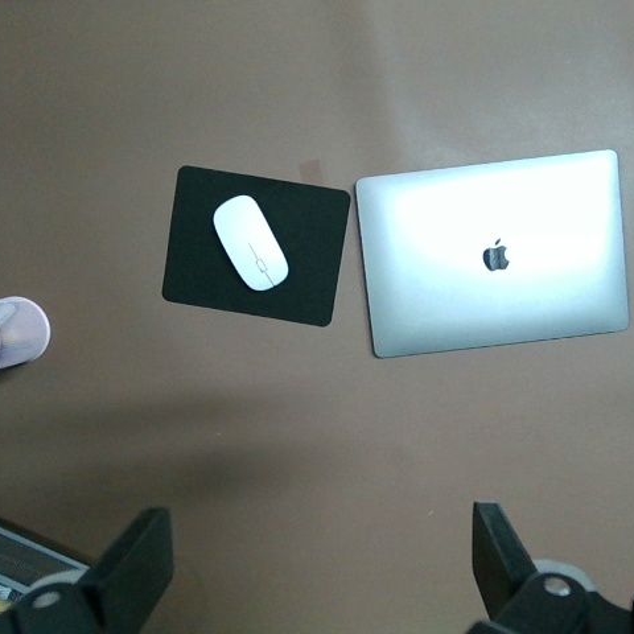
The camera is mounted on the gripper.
<question>What's the silver-grey laptop's width? (in centimeters)</question>
<answer>Around 20.7 centimeters</answer>
<question>In the real world, how long is the silver-grey laptop? (in centimeters)</question>
<answer>Around 30.3 centimeters</answer>
<question>For this image, determine the depth of the silver-grey laptop. (in centimeters)</question>
<answer>Around 59.6 centimeters</answer>
